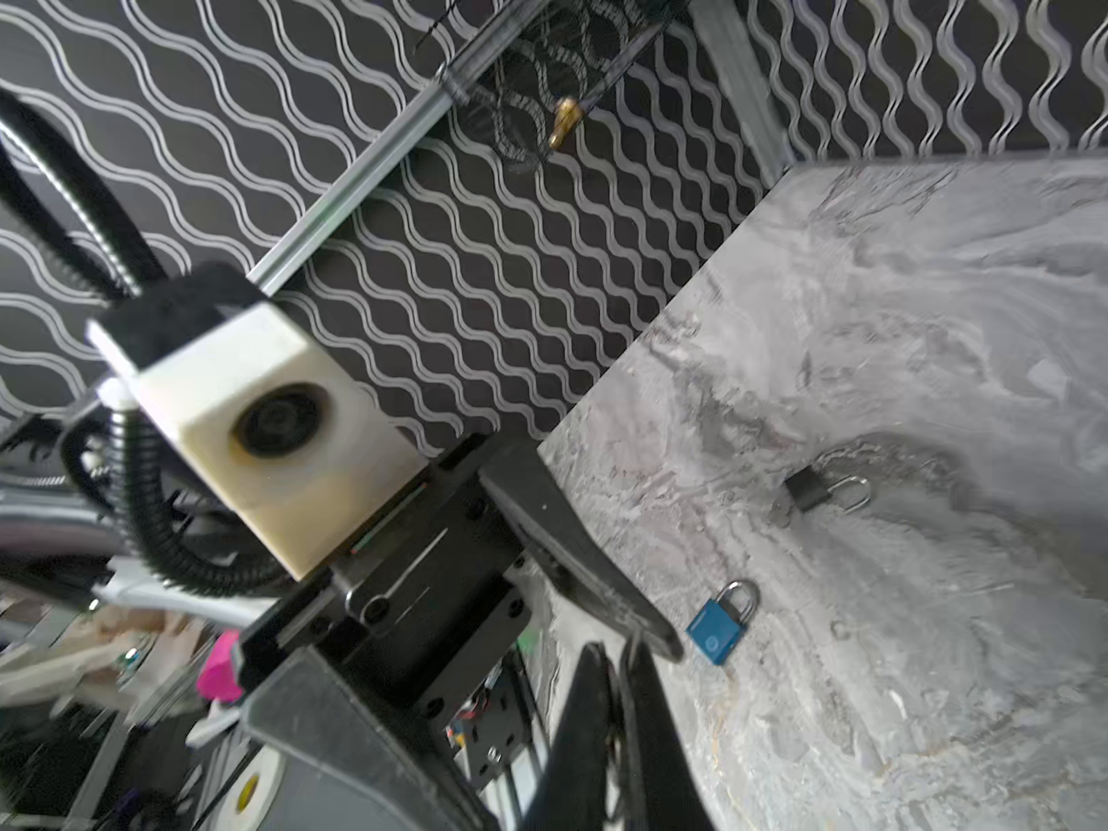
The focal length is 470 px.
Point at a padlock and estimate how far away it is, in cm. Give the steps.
Pixel: (718, 624)
Edges: (701, 650), (748, 580)
Apparent size = √((748 − 701)² + (650 − 580)²) = 84 px
Real size ≈ 6.4 cm
Depth = focal length × real size ÷ apparent size = 470 × 6.4 ÷ 84 = 35.8 cm
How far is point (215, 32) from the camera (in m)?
0.458
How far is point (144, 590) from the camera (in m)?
0.351
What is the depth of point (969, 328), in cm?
40.3
